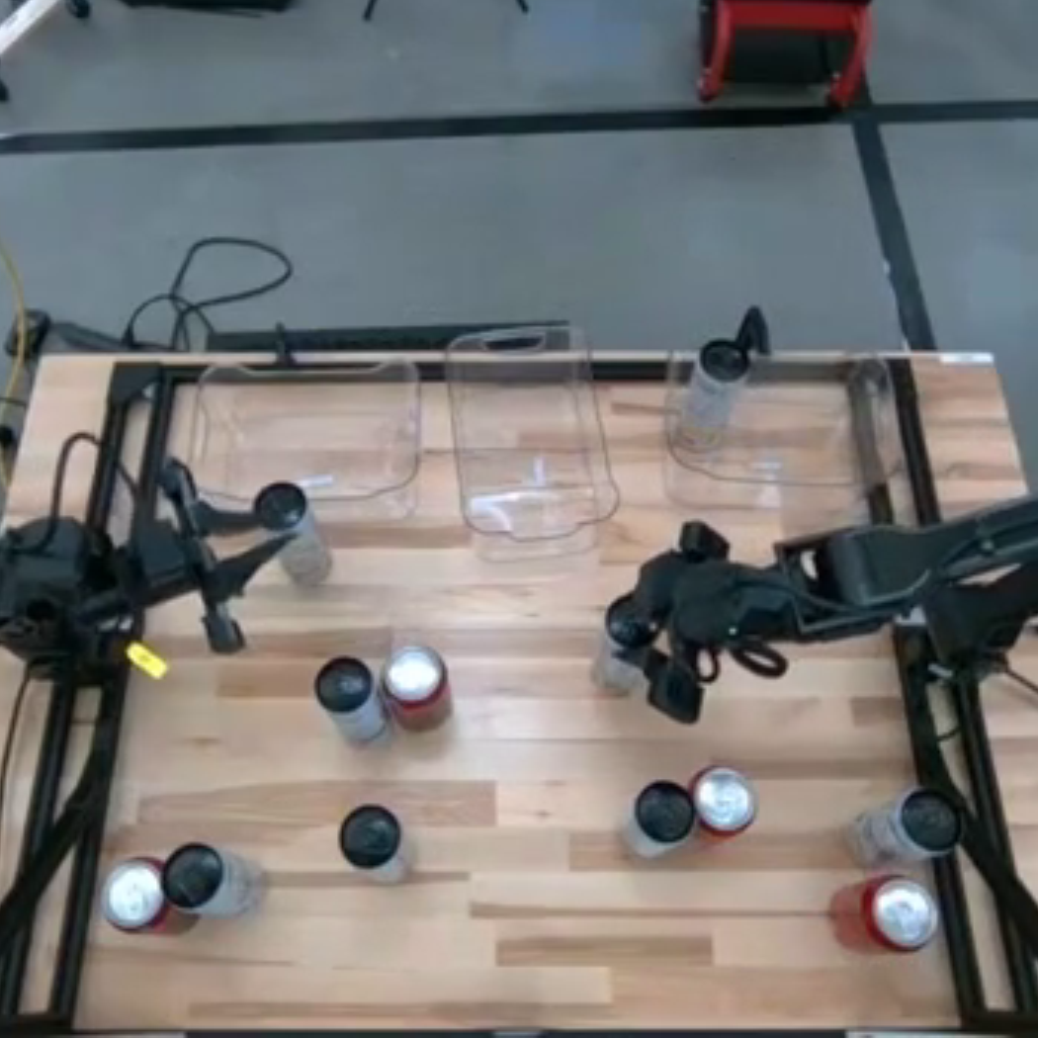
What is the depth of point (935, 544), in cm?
70.8
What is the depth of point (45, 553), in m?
0.752
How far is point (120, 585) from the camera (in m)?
0.821
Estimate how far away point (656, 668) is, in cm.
82.0
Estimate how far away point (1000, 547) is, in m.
0.687
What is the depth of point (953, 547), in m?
0.702
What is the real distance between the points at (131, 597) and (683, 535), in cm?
49.8
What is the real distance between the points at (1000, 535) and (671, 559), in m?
0.251
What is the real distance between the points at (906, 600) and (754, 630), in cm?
11.4
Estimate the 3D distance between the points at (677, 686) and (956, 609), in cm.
29.5
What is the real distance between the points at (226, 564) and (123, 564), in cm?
8.9
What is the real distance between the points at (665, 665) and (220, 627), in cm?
38.5
